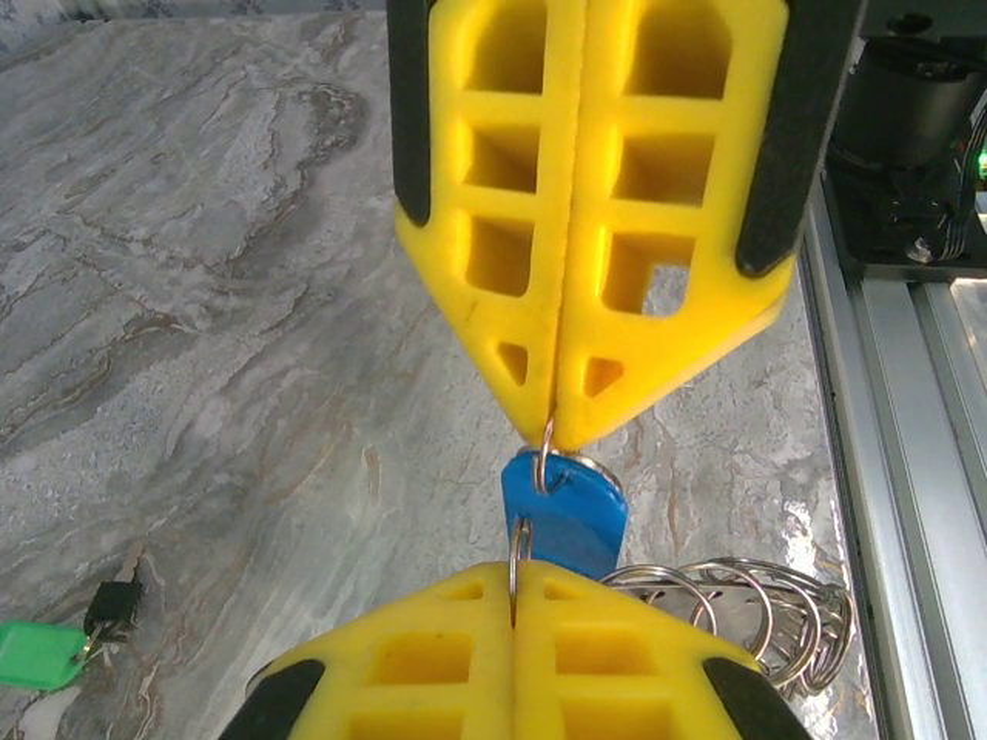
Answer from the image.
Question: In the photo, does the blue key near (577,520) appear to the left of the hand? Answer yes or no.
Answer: no

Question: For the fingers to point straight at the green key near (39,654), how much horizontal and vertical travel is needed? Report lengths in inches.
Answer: left by 7.2 inches and down by 5.1 inches

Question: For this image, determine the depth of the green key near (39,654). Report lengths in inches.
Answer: 9.2 inches

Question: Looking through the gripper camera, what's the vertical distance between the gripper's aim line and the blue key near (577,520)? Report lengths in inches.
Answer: up by 0.3 inches

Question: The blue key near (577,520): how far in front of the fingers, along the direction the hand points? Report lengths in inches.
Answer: 0.4 inches

